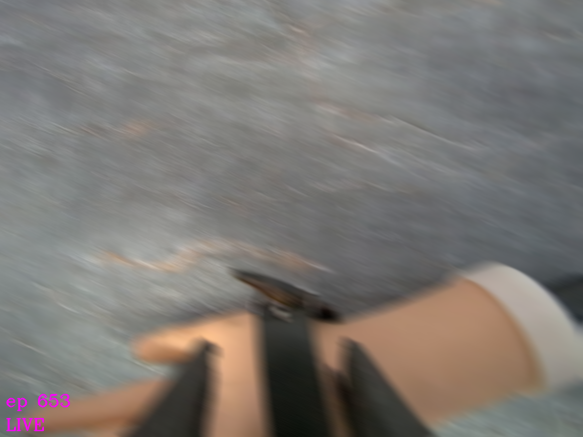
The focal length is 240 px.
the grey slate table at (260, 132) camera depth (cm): 17.9
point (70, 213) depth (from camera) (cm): 19.1
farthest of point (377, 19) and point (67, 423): point (377, 19)
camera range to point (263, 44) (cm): 19.0
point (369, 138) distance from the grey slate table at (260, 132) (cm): 7.6
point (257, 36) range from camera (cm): 19.3
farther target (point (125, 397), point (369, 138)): point (369, 138)
